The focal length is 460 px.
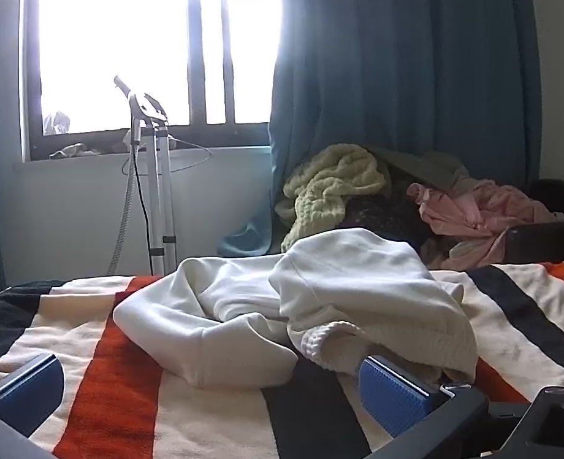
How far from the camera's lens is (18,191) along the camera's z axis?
1789 mm

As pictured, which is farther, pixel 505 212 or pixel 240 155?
pixel 240 155

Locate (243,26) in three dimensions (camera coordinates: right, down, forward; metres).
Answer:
(-0.156, -0.942, 1.988)

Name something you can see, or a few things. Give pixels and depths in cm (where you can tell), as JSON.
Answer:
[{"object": "striped bed cover", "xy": [110, 412], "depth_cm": 42.3}, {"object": "blue curtains", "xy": [398, 56], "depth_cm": 193.9}, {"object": "garment steamer stand", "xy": [150, 185], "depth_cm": 175.6}, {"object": "crumpled cream-white sweatshirt", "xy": [306, 307]}]

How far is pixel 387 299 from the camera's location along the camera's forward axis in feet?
1.80

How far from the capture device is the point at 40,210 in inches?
71.69

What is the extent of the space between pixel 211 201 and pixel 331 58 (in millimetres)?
807

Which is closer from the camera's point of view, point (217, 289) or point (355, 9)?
point (217, 289)

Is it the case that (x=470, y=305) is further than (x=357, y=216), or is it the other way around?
(x=357, y=216)

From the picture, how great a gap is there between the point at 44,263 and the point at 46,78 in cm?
86.1

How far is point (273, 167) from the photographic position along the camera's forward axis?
1.90 metres

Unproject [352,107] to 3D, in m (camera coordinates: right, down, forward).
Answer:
(0.313, -0.524, 1.928)

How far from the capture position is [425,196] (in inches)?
65.01

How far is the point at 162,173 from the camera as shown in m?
1.84

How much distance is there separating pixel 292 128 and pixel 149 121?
1.902 ft

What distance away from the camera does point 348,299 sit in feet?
1.81

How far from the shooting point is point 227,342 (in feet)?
1.66

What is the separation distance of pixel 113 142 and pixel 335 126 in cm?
96.6
